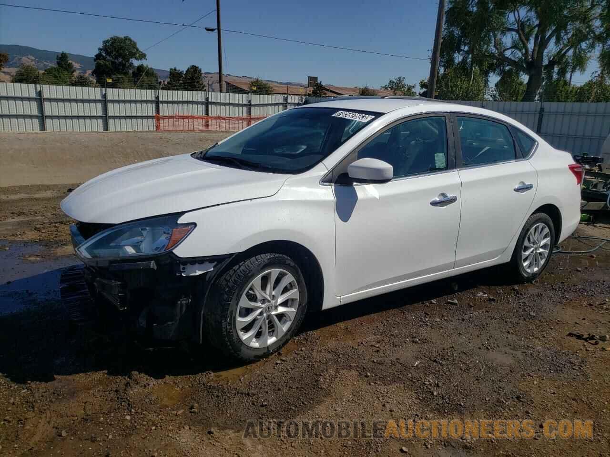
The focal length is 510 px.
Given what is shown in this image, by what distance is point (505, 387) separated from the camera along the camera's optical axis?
3.36 meters

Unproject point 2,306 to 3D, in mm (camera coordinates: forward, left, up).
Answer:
(4297, 2534, -657)

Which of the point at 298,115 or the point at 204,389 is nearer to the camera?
the point at 204,389

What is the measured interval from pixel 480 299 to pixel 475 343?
3.36 feet

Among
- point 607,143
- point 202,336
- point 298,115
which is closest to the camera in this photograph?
point 202,336

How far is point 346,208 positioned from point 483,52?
33.6 metres

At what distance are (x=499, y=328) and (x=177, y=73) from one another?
5401cm

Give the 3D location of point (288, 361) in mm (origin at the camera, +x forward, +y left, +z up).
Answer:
(3568, 114, -927)

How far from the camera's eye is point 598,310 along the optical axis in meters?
4.76

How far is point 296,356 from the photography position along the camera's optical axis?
11.9 ft

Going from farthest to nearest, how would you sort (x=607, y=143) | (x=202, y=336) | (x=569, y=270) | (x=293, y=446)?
1. (x=607, y=143)
2. (x=569, y=270)
3. (x=202, y=336)
4. (x=293, y=446)

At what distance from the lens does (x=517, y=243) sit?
4.96m

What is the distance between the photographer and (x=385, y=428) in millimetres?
2879

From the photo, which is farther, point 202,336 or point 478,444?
point 202,336

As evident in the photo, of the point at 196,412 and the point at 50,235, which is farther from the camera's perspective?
the point at 50,235

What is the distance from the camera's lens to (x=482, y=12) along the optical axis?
32344 millimetres

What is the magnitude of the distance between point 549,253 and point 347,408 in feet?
11.0

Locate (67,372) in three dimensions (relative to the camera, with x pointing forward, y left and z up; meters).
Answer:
(3.30, 1.53, -0.93)

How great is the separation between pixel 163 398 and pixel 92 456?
0.58m

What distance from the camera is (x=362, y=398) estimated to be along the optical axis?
10.4ft

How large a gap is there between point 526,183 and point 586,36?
3234cm

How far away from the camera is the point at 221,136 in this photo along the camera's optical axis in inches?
1016

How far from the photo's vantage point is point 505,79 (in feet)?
113
